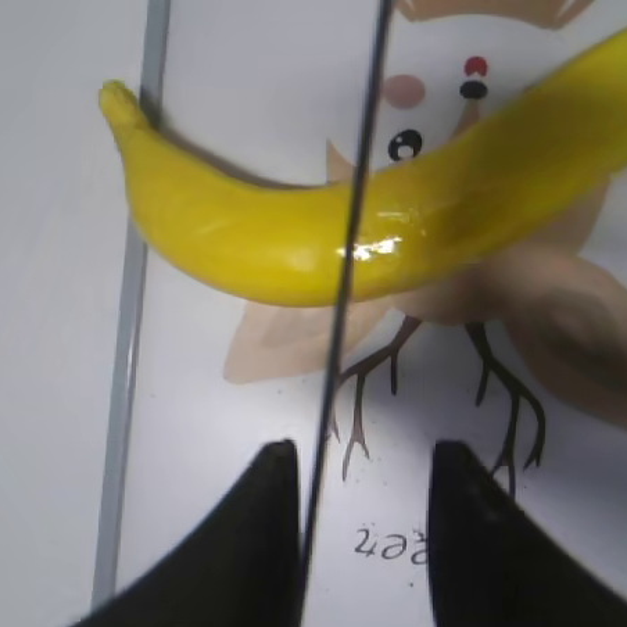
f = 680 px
How far ahead, along the approach direction, is the blade at (346, 278) from the gripper fingers?
a: 1.4 in
b: 3.1 in
b
Which side would I find the banana at (458, 193) on relative to my fingers, left or right?
a: right
b: left
a
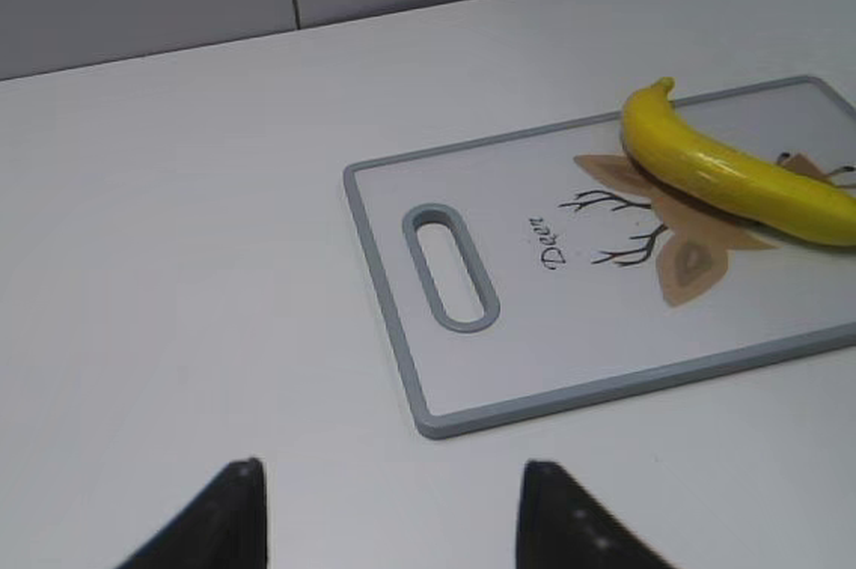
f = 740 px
How far ahead, along the approach direction, is the board at (389, 282) from the gripper fingers?
a: 24.9 in
b: 12.8 in
b
